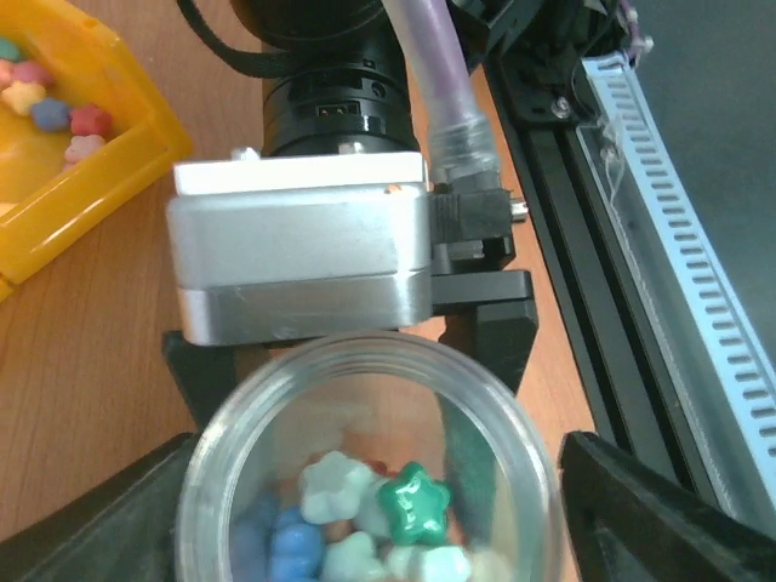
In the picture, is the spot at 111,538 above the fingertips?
No.
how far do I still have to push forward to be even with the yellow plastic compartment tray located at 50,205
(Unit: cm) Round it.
About 16 cm, forward only.
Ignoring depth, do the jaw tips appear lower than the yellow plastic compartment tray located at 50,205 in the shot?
Yes.
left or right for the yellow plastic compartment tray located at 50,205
Hmm, left.
